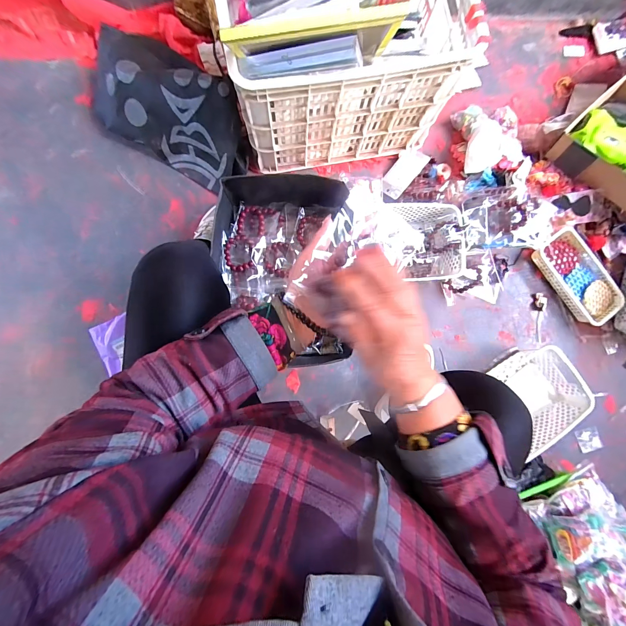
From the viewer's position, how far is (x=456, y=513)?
0.273 meters

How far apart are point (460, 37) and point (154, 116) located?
28.66 inches

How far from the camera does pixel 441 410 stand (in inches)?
11.55

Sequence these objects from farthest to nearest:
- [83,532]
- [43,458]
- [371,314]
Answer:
[371,314] → [43,458] → [83,532]

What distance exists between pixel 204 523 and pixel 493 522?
0.824 feet

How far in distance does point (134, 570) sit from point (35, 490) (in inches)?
2.36

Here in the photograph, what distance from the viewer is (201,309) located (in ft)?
1.302

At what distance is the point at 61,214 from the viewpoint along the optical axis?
0.778 meters

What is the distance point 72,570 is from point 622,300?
1.194 meters

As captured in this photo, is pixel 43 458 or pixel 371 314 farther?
pixel 371 314

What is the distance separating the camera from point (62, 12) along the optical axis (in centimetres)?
78.7

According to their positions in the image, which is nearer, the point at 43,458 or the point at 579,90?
the point at 43,458

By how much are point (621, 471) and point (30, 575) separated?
122.7 cm

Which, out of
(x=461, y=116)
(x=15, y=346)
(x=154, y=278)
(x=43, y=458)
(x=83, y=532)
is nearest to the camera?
(x=83, y=532)

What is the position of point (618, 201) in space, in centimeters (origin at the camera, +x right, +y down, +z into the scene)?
(82.3, -30.0, 79.2)

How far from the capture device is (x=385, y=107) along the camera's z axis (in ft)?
2.190

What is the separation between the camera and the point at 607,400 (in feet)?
2.704

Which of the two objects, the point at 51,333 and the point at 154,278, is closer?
the point at 154,278

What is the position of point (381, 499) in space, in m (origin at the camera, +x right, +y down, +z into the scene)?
(0.056, 0.154, 0.243)

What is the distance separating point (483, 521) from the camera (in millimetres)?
264

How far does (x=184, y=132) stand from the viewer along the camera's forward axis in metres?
0.732

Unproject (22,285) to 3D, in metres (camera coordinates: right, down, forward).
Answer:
(-0.766, -0.071, 0.773)

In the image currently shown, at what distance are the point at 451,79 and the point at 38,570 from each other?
2.892 feet
